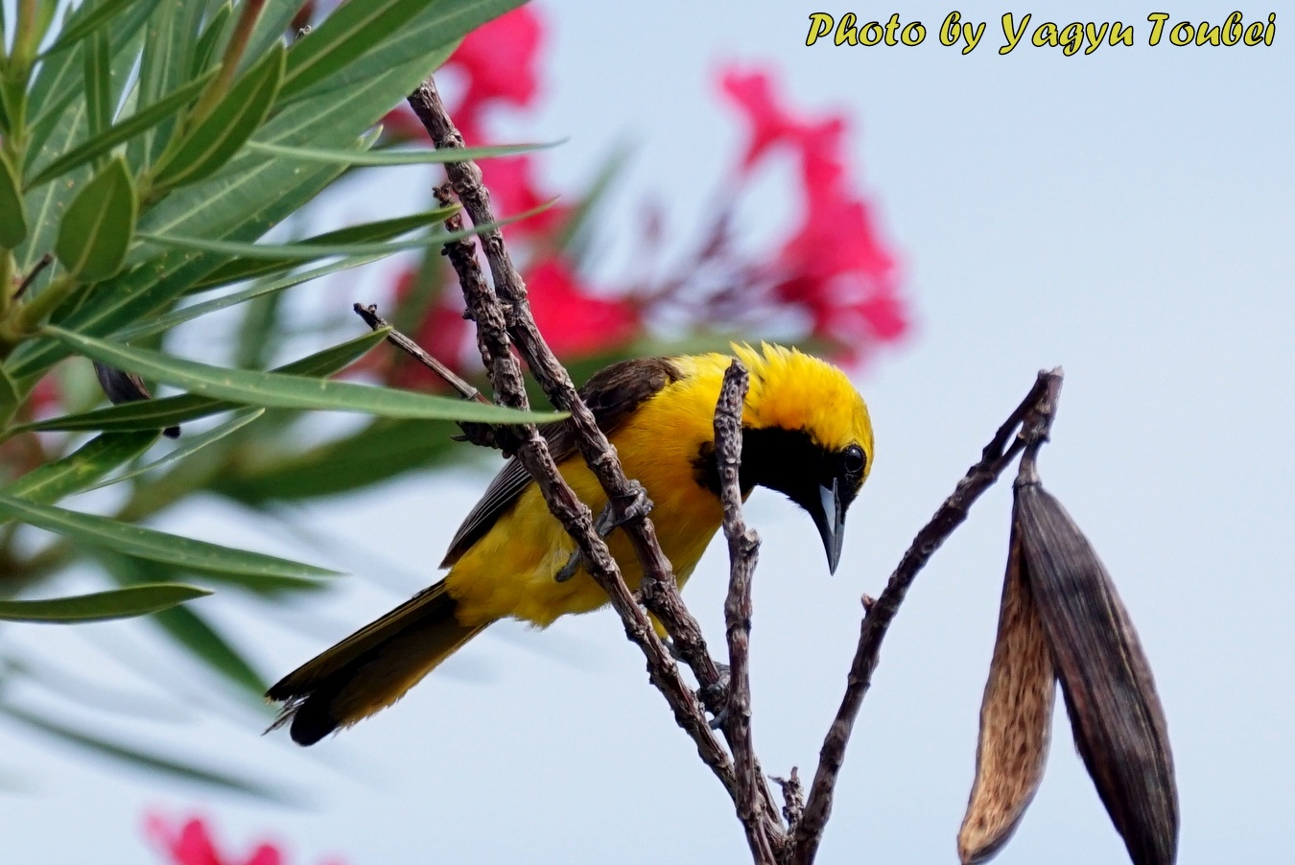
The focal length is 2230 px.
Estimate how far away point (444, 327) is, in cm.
72.4
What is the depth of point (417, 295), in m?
0.719
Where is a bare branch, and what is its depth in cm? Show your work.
Pixel: (591, 440)
Opposite edges: (414, 93), (731, 793)
Size in pixels = √((731 - 414)² + (793 - 93)²) = 768 px
Actual size ≈ 18.5 cm
Distance = focal length · actual size / size in pixels = 2230 · 18.5 / 768 = 53.7 cm
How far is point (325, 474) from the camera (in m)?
0.737
